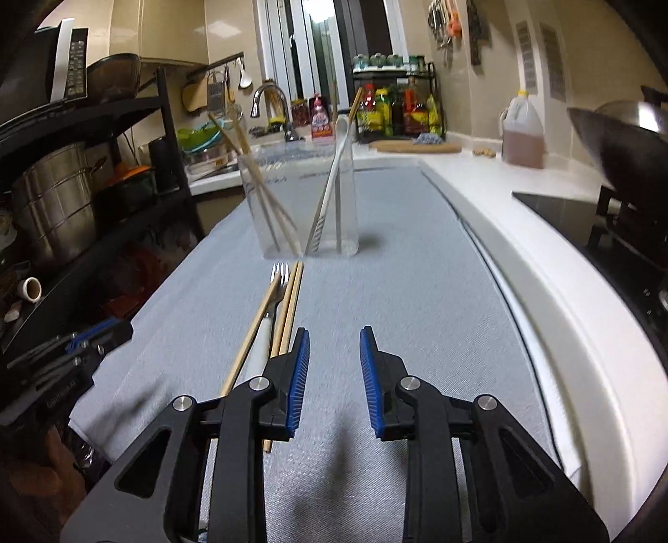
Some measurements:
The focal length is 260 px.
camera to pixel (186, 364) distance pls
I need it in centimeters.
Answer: 21.1 centimetres.
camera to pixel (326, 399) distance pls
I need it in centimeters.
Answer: 17.5 centimetres.
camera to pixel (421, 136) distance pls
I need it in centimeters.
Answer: 81.2 centimetres.
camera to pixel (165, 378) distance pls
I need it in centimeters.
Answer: 19.6 centimetres.
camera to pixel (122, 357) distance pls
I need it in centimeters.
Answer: 21.6 centimetres.
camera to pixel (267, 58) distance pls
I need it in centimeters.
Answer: 101.6 centimetres.
